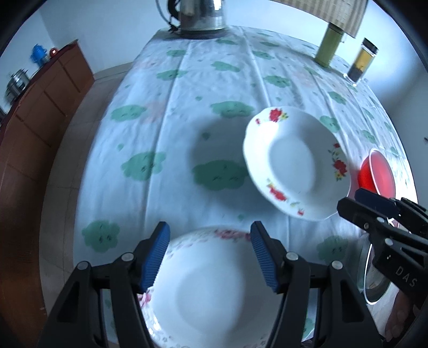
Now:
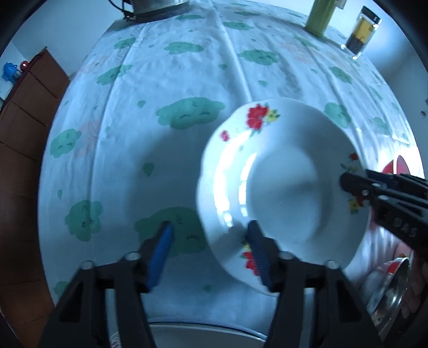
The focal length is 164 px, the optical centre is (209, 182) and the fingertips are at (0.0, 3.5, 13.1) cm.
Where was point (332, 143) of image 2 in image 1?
[322, 137]
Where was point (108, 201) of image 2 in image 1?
[172, 152]
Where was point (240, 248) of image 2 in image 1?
[267, 183]
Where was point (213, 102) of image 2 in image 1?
[247, 106]
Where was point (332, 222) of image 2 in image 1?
[323, 185]
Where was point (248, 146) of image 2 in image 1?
[269, 130]
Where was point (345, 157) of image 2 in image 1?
[331, 145]
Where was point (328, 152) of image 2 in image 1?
[319, 142]
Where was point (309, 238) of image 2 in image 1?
[308, 192]
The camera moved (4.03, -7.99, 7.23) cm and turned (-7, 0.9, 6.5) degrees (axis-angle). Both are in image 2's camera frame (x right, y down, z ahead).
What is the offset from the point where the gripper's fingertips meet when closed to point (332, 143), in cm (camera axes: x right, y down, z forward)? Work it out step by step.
In image 1: (322, 137)
Lens distortion: too large to triangulate
Depth: about 13.3 cm
Right of the camera: about 13.0 cm
Down from the camera: about -4.2 cm
From the fingertips = (right, down, depth) - fingertips = (13.0, -4.2, 13.3) - (0.0, 3.5, 13.1) = (13.0, -7.7, 0.2) cm
Between the fingers? no
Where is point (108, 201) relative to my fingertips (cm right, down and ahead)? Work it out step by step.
In image 1: (172, 152)
Lens distortion: noticeable, but triangulation still works here
Without the rotation = (172, 152) rotated by (7, -0.9, -6.5) degrees = (164, 135)
Shift in y = 135 - 201 = -66 px
Pixels from centre = 135 - 182 = -47 px
Depth = (focal length * move down - pixels from centre * move ahead) / shift = (164 * (-7.99) - (-47) * 7.23) / (-66) = (-1310.36 - (-339.81)) / (-66) = -970.55 / (-66) = 14.7 cm
Right of the camera: about -10.6 cm
Down from the camera: about 1.9 cm
From the fingertips = (right, down, depth) - fingertips = (-10.6, 1.9, 14.7) - (0.0, 3.5, 13.1) = (-10.6, -1.6, 1.6) cm
Between the fingers? no
